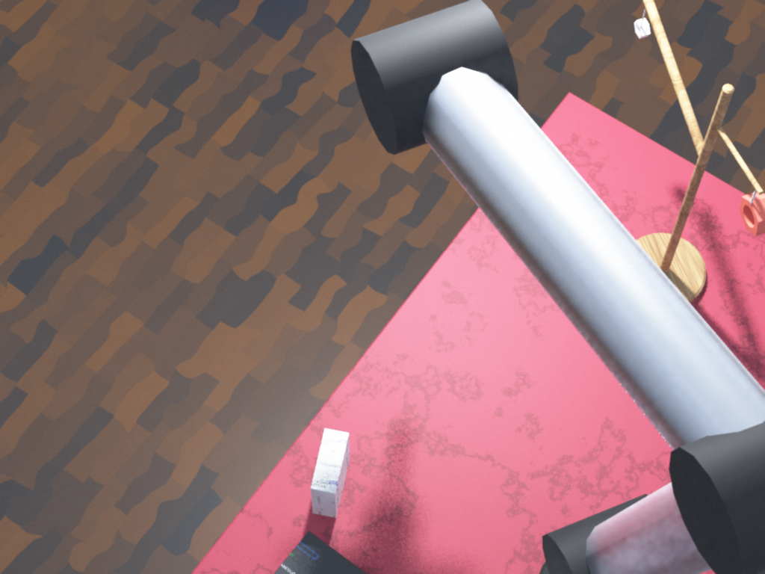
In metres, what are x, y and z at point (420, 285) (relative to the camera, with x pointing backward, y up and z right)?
(-2.016, 0.001, 0.048)

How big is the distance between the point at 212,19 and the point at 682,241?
1264 millimetres

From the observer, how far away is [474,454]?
191.6 cm

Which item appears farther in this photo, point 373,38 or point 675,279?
point 675,279

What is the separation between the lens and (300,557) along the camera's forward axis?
6.002 ft

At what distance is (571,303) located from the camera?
1.279m

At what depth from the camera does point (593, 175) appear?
209.0 cm

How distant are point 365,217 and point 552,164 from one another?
1.497 m

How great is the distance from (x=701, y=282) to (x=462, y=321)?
0.985 ft

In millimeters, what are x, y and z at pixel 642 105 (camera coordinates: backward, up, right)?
(-2921, 326, 467)

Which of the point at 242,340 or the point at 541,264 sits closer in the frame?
the point at 541,264

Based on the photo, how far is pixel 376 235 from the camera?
2.796m

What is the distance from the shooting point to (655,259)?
6.625 ft

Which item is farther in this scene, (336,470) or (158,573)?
(158,573)

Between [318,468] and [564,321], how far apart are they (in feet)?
1.248

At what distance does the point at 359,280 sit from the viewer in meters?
2.757

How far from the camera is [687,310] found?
49.03 inches
